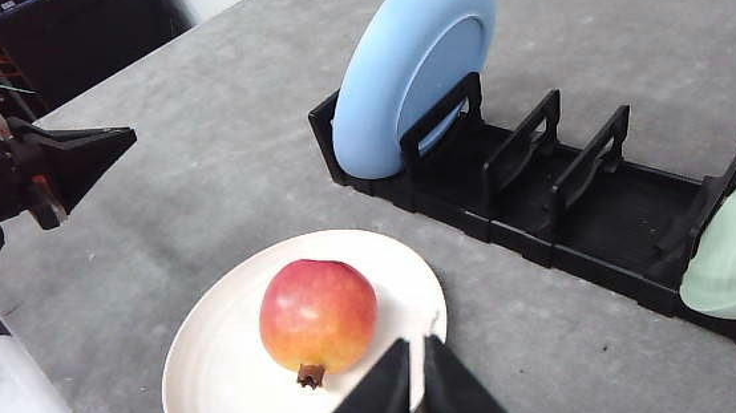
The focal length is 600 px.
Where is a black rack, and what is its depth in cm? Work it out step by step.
Pixel: (603, 218)
Endpoints: (550, 265), (612, 114)
Apparent size = √((612 − 550)² + (265 − 114)²) = 163 px
Physical size ≈ 12.2 cm
Depth = focal length × physical size / apparent size = 600 × 12.2 / 163 = 44.9 cm
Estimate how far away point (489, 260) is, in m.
0.465
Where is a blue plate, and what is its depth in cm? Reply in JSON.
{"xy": [428, 35], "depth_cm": 42.4}
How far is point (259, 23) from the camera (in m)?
0.872
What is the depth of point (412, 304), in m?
0.437
